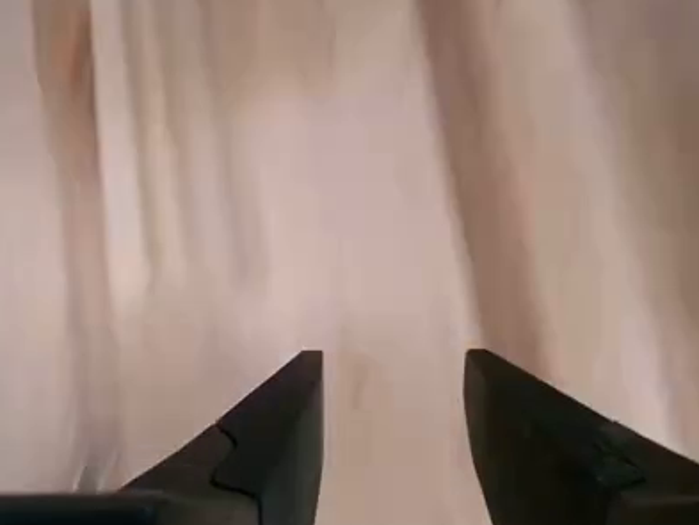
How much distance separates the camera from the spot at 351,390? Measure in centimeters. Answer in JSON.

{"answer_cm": 13.9}

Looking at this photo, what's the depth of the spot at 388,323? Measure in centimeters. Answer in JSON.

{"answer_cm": 14.3}

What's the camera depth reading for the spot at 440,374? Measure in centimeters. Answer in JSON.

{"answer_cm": 14.1}

